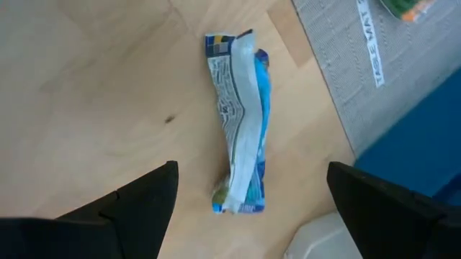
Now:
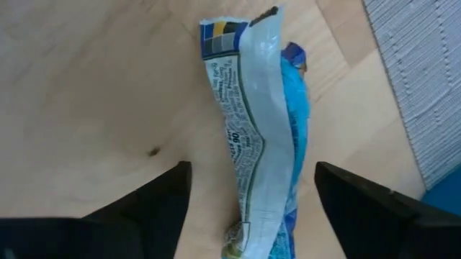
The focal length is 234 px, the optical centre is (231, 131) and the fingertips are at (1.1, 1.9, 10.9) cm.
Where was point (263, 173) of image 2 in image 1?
[243, 131]
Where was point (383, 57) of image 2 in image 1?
[318, 62]
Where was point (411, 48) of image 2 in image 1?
[335, 57]
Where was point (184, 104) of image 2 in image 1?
[191, 87]
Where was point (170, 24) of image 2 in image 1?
[186, 35]
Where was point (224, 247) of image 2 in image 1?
[214, 194]
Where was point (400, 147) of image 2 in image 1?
[334, 126]
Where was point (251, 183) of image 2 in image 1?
[235, 138]
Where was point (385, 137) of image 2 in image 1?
[324, 118]
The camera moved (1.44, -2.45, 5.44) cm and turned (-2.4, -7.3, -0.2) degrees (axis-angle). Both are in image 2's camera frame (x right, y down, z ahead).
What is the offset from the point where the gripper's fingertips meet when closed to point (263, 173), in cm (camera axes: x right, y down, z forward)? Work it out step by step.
In image 1: (243, 131)
Lens distortion: small
With the camera's turn undone = (243, 131) rotated by (2.4, 7.3, 0.2) degrees = (273, 121)
Parallax in y = 121 - 173 = -52 px
Pixels from centre = 121 - 131 = -10 px
Depth = (focal length * move down - pixels from centre * move ahead) / parallax = (234 * (-2.45) - (-10) * 5.44) / (-52) = (-573.3 - (-54.4)) / (-52) = -518.9 / (-52) = 10.0 cm
Right of the camera = (x - centre x) * depth / focal length = (263 - 231) * 10.0 / 234 = 1.4 cm
Down from the camera = (y - centre y) * depth / focal length = (173 - 131) * 10.0 / 234 = 1.8 cm
From the fingertips = (right, down, depth) - fingertips = (1.4, 1.8, 10.0) - (1.1, 1.9, 10.9) = (0.3, -0.1, -0.9) cm
Would the fingertips close on that exact spot? yes
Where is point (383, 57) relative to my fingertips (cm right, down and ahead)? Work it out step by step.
In image 1: (318, 62)
Lens distortion: small
With the camera's turn undone = (318, 62) rotated by (2.4, 7.3, 0.2) degrees = (356, 47)
Parallax in x = 356 - 383 = -27 px
Pixels from centre = 356 - 231 = 125 px
Depth = (focal length * move right - pixels from centre * move ahead) / parallax = (234 * 1.44 - 125 * 5.44) / (-27) = (336.96 - 680) / (-27) = -343.04 / (-27) = 12.7 cm
Right of the camera = (x - centre x) * depth / focal length = (383 - 231) * 12.7 / 234 = 8.2 cm
Down from the camera = (y - centre y) * depth / focal length = (57 - 131) * 12.7 / 234 = -4.0 cm
From the fingertips = (right, down, depth) - fingertips = (8.2, -4.0, 12.7) - (1.1, 1.9, 10.9) = (7.1, -5.9, 1.8) cm
Would the fingertips close on that exact spot? no
